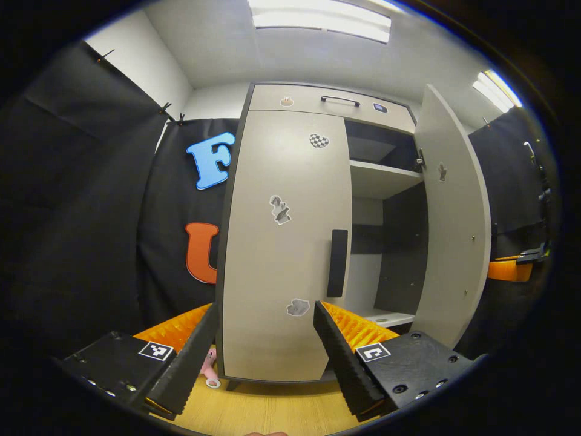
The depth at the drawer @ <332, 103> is 44.7 centimeters.
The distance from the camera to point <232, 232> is 35.4 centimeters.
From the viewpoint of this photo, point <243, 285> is 34.2 centimeters away.
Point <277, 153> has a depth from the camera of 39.5 centimeters.
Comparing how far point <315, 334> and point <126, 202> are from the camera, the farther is point <126, 202>.
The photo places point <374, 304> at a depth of 63.0 centimeters.
